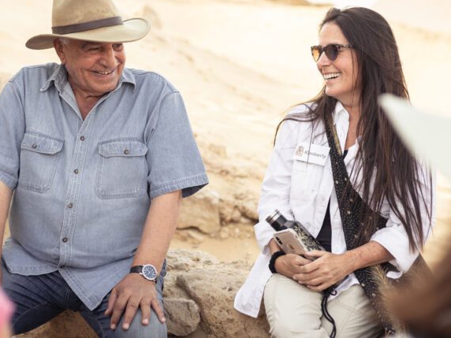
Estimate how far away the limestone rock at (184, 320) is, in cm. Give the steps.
Edges: (181, 297), (181, 337)
Real span ≈ 20.9 cm
Span in the image = 337 - 297 = 40 px
Focal length ≈ 640 px
Distance = focal length * real span / span in the image = 640 * 20.9 / 40 = 334.4 cm
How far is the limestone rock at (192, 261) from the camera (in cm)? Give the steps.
Edges: (166, 260), (218, 260)
Real span ≈ 33.9 cm
Span in the image = 218 - 166 = 52 px
Distance = focal length * real span / span in the image = 640 * 33.9 / 52 = 417.2 cm
